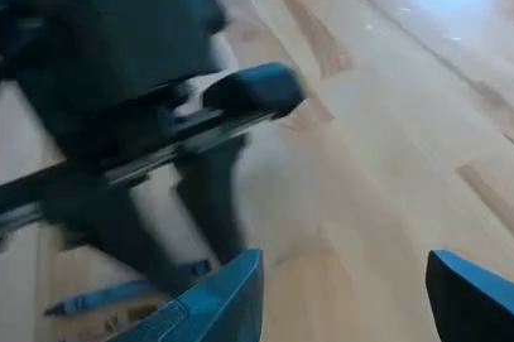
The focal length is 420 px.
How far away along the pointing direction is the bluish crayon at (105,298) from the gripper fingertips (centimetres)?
9.6 cm
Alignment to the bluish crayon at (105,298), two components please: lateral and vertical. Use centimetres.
Left: 12.7 cm; down: 7.2 cm
